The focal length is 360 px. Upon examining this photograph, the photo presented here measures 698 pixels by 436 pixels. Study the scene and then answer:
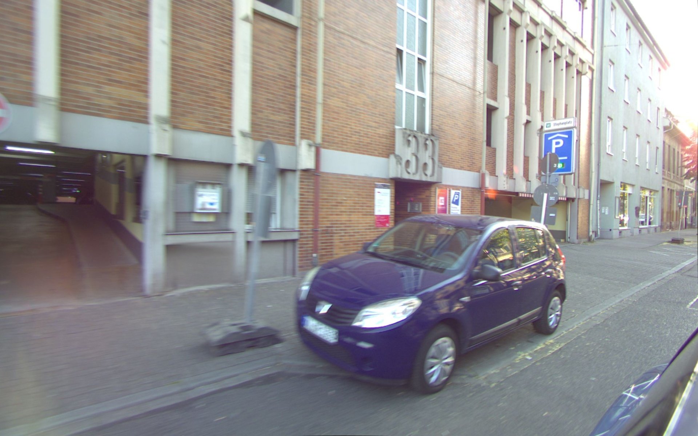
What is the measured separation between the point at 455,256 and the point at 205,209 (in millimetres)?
3996

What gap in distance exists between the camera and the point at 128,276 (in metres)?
6.20

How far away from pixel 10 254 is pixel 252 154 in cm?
513

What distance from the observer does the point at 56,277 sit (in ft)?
19.8

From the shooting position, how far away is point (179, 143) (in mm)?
5704

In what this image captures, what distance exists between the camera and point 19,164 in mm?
19816

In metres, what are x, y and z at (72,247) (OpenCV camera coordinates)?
(-5.98, 0.70, 7.93)

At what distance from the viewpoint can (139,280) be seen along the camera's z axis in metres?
6.11

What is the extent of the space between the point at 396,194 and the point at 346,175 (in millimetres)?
3126

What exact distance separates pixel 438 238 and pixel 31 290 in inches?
239

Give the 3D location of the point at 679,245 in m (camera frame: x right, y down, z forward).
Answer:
(16.75, 1.52, 18.05)

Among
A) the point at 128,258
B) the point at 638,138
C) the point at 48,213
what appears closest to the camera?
the point at 128,258

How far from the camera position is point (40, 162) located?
19.3m

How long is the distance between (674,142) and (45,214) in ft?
148

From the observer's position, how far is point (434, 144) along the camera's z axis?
31.1 feet

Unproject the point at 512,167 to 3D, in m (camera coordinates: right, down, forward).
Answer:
(5.88, -1.57, 12.62)

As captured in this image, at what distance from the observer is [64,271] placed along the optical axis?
6343mm

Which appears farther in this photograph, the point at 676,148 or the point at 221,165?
the point at 676,148

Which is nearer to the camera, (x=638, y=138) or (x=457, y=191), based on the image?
(x=457, y=191)

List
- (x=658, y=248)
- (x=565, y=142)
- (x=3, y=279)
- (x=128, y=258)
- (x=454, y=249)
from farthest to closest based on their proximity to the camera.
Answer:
(x=658, y=248) → (x=565, y=142) → (x=128, y=258) → (x=3, y=279) → (x=454, y=249)

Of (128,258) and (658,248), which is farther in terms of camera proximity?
(658,248)

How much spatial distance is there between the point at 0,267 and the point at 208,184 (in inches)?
154

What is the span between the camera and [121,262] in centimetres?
682
